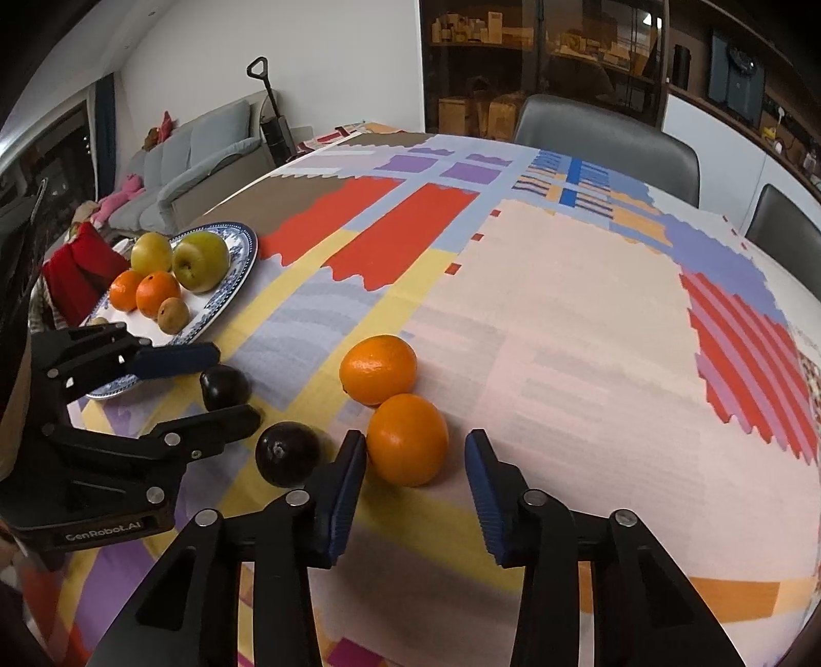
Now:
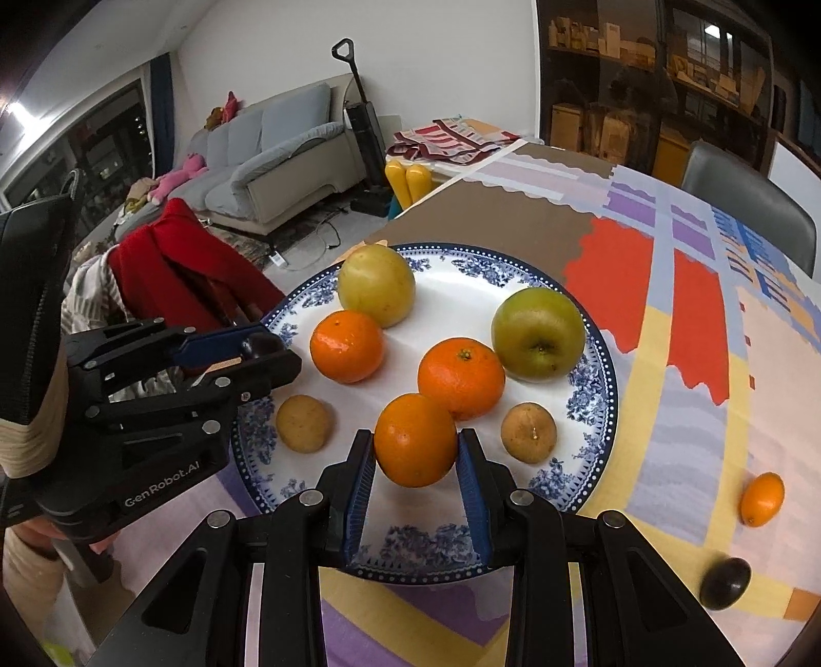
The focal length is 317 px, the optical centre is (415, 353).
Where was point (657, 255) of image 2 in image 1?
[395, 191]
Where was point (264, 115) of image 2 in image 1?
[193, 133]
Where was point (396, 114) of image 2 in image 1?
[308, 125]
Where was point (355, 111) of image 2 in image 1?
[269, 125]
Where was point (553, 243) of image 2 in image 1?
[291, 206]
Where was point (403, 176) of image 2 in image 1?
hidden
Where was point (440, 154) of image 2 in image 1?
hidden
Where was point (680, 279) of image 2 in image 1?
[409, 204]
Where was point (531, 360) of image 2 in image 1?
[185, 275]
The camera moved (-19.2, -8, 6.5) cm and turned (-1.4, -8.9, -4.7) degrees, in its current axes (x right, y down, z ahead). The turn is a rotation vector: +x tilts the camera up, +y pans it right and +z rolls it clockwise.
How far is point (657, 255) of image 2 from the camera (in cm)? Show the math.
Match in image 1: (395, 191)
Lens distortion: too large to triangulate
Depth: about 22.6 cm
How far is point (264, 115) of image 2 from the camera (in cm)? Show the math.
Match in image 1: (193, 133)
Lens distortion: too large to triangulate
Depth: about 166.1 cm
